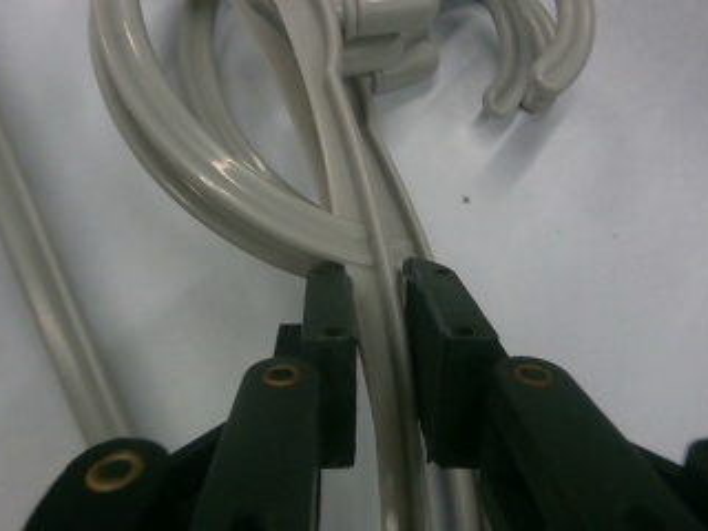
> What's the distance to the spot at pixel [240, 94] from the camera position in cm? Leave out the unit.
14.1
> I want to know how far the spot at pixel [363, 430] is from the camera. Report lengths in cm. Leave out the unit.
10.7
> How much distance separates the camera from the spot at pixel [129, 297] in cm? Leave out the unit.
12.1
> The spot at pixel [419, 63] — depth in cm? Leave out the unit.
14.5
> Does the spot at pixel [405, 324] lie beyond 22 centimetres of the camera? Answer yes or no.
no
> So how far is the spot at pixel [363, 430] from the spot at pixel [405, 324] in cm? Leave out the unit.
2.9
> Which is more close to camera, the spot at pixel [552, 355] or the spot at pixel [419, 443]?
spot at pixel [419, 443]
